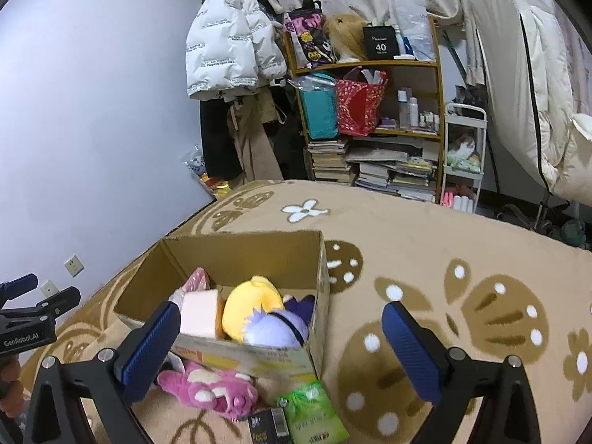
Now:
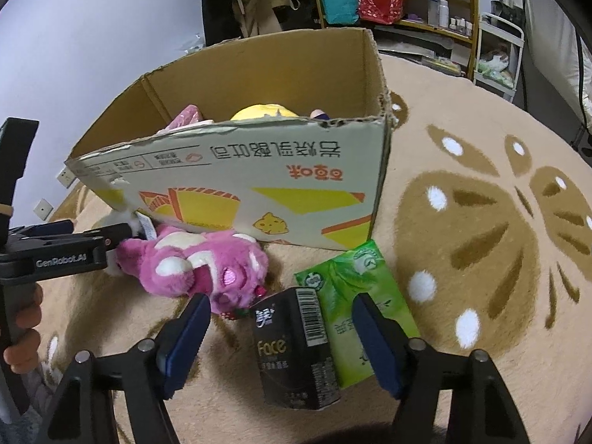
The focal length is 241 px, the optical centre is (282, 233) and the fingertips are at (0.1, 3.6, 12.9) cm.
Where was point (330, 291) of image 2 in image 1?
[292, 408]
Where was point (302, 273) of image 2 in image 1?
[277, 398]
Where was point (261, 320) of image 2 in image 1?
[253, 423]
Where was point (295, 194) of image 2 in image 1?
[270, 364]
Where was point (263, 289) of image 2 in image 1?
[255, 406]
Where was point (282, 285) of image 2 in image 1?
[267, 402]
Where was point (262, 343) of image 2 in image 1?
[254, 434]
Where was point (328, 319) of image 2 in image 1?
[291, 422]
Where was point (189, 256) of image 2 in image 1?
[212, 389]
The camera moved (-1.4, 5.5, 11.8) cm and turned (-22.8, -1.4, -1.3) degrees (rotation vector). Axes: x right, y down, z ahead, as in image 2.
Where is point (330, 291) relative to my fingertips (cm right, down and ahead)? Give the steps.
In image 1: (292, 408)
Lens distortion: large, but it mostly cancels out here
Without the rotation = (292, 408) rotated by (22.8, 1.4, 1.3) degrees = (293, 290)
Parallax in x = 293 - 330 = -37 px
Pixels from centre = 293 - 282 = 11 px
Depth = (focal length * move right - pixels from centre * move ahead) / parallax = (241 * (-1.4) - 11 * 11.8) / (-37) = (-337.4 - 129.8) / (-37) = -467.2 / (-37) = 12.6 cm
Right of the camera = (x - centre x) * depth / focal length = (330 - 282) * 12.6 / 241 = 2.5 cm
Down from the camera = (y - centre y) * depth / focal length = (291 - 233) * 12.6 / 241 = 3.0 cm
From the fingertips = (right, down, depth) - fingertips = (2.5, 3.0, 12.6) - (0.1, 3.6, 12.9) = (2.4, -0.6, -0.3) cm
Is that point where the fingertips would close? maybe
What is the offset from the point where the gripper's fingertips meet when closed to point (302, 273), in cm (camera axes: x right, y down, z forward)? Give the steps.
In image 1: (277, 398)
Lens distortion: too large to triangulate
Depth ≈ 14.1 cm
Right of the camera = (x - centre x) * depth / focal length = (302 - 282) * 14.1 / 241 = 1.2 cm
Down from the camera = (y - centre y) * depth / focal length = (273 - 233) * 14.1 / 241 = 2.3 cm
From the fingertips = (right, down, depth) - fingertips = (1.2, 2.3, 14.1) - (0.1, 3.6, 12.9) = (1.1, -1.3, 1.2) cm
Is that point where the fingertips would close? maybe
